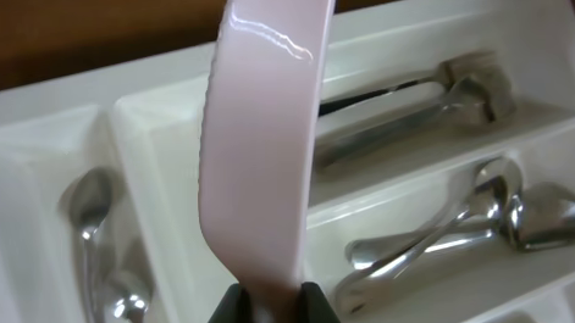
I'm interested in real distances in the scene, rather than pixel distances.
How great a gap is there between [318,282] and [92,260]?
15.5cm

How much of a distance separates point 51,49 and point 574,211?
16.03 inches

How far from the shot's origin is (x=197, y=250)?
27.3 cm

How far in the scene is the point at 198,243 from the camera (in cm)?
27.4

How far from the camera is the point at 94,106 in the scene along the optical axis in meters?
0.229

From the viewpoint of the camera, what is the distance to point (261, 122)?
0.073 metres

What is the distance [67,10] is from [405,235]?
30.0 cm

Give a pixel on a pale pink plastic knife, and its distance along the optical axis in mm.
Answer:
[266,127], 74 mm

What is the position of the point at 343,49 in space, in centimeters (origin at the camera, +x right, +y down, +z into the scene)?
(3.8, -7.7, 27.2)

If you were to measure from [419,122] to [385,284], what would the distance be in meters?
0.127

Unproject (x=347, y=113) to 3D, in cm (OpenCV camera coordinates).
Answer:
(4.5, -3.6, 30.4)

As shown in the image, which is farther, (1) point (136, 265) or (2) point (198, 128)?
(2) point (198, 128)

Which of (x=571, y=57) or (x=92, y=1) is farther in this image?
(x=571, y=57)

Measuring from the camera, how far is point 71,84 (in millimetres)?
226

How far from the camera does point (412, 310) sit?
0.282 meters

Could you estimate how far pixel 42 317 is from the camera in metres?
0.236

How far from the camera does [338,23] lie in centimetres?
26.4

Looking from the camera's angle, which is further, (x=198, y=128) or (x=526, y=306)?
(x=526, y=306)
